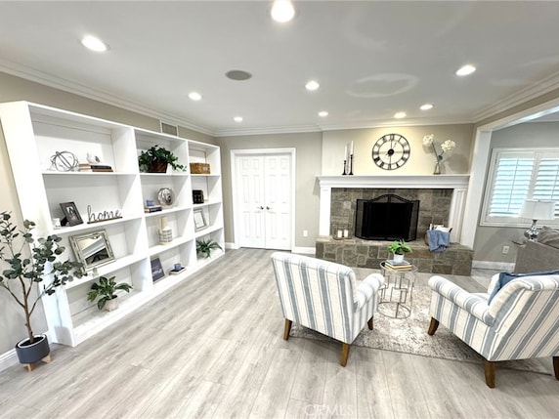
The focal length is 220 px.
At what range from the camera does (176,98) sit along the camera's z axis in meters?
2.65

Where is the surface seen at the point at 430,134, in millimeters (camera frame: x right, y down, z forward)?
(2530, -1260, 3670)

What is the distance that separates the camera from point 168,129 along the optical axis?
11.3 ft

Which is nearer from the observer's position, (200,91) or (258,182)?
(200,91)

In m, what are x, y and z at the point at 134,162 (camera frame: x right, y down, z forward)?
(-1.69, -0.55, 2.58)

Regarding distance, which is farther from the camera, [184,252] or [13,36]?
[184,252]

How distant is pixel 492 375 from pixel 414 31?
2.48 m

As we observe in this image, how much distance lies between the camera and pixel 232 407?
4.95 ft

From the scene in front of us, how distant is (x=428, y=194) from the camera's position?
3.78m

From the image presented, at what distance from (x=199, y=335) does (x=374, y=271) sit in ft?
9.42

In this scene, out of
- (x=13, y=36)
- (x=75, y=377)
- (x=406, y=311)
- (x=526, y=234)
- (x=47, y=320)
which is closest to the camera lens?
(x=13, y=36)

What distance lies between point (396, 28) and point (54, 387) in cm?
350

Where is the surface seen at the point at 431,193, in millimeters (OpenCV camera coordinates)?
(2617, -268, 3773)

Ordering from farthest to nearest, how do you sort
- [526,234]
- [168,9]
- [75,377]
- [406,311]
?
[526,234] > [406,311] > [75,377] > [168,9]

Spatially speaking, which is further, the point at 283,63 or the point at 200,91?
the point at 200,91

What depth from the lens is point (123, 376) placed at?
69.3 inches

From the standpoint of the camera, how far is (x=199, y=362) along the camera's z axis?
189 centimetres

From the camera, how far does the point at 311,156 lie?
4.26 m

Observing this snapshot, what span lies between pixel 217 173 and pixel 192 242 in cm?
137

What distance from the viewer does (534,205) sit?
10.3 ft

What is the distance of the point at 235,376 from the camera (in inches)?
69.0

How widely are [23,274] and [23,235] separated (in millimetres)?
302

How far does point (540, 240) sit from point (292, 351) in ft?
10.7
